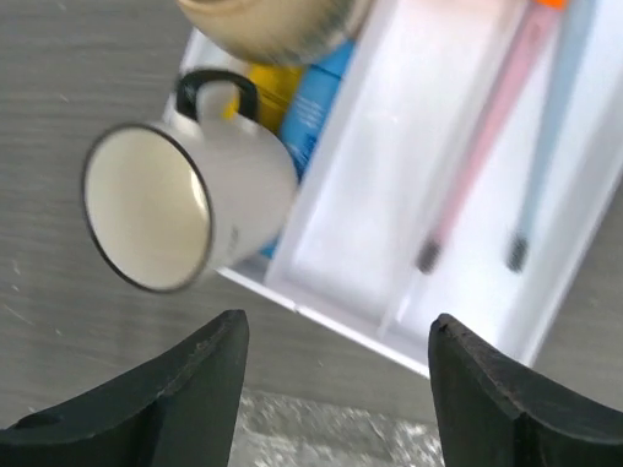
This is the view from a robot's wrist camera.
the white tray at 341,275 forward distance from tips along the gripper's axis (inches) ... 5.4
the glazed beige mug at 276,5 side relative to gripper (left/right) ... left
the glazed beige mug at 276,5 range from camera (inches) ... 9.5
